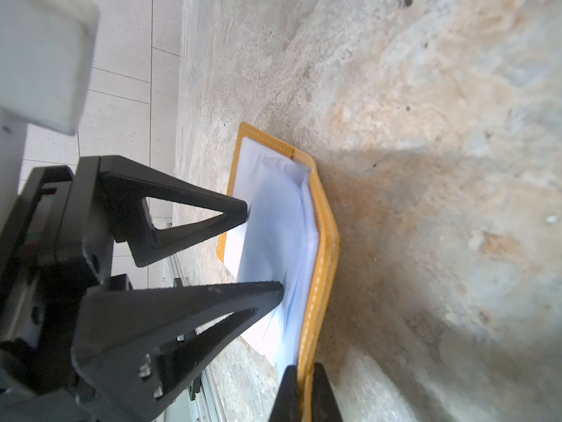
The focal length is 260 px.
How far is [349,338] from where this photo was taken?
0.361 feet

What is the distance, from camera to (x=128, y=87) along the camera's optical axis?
0.565 m

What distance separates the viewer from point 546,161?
5.7 cm

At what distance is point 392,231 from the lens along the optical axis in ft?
0.307

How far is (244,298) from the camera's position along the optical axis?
118 mm

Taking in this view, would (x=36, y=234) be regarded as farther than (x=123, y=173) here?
No

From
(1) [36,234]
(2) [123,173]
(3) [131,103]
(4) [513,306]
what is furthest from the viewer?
(3) [131,103]

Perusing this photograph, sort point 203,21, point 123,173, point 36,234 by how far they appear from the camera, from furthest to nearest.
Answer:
point 203,21 > point 123,173 > point 36,234

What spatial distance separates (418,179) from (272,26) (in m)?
0.159

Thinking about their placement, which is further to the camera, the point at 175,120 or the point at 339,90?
the point at 175,120

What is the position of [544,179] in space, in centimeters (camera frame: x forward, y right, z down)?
(5.7, 6.3, -0.7)

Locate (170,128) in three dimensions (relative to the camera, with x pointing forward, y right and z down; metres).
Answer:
(0.617, -0.248, -0.170)

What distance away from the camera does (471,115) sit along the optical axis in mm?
72

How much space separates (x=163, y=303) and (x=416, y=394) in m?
0.098

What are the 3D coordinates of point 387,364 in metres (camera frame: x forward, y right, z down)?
(0.092, 0.041, 0.055)

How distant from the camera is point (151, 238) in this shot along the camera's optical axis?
0.174 m

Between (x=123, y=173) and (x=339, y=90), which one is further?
(x=123, y=173)

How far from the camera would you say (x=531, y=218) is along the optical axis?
0.192ft

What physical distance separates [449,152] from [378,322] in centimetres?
6.3

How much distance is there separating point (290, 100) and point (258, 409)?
211mm

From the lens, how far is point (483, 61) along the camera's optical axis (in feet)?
0.231

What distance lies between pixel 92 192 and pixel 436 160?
153mm

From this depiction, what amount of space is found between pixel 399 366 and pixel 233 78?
0.259m
